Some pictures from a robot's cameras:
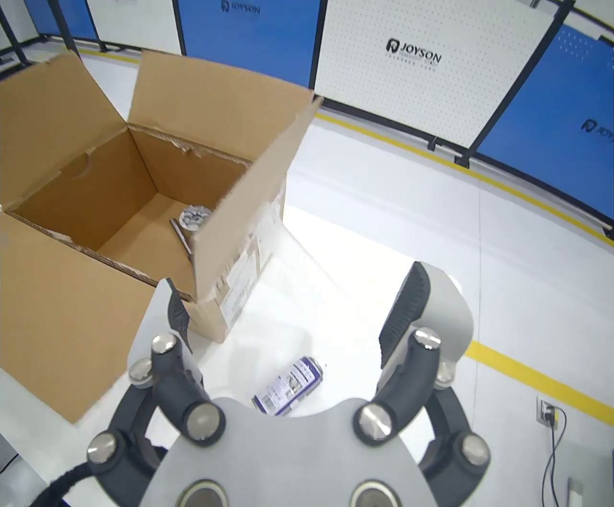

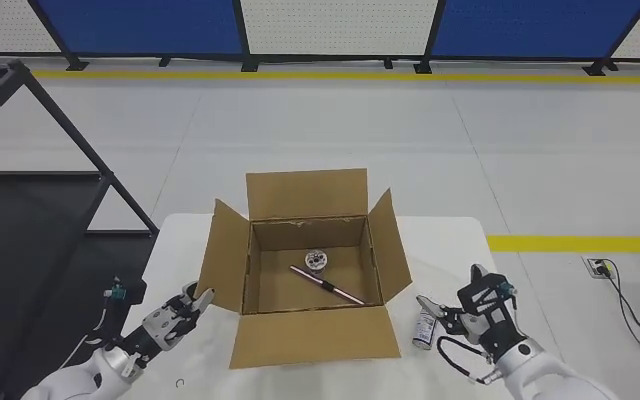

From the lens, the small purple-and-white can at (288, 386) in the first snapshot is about 29.9 cm away.
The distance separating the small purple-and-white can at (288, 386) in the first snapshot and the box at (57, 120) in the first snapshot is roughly 48.5 cm.
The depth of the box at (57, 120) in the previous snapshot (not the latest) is 29.8 cm.
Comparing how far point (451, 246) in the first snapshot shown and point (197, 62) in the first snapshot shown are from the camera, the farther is point (451, 246) in the first snapshot shown.
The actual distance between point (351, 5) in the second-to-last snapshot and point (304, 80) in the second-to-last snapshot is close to 63.1 cm.
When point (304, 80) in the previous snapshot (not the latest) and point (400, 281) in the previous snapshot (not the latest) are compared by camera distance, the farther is point (304, 80) in the previous snapshot (not the latest).
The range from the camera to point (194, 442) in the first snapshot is 5.2 cm.
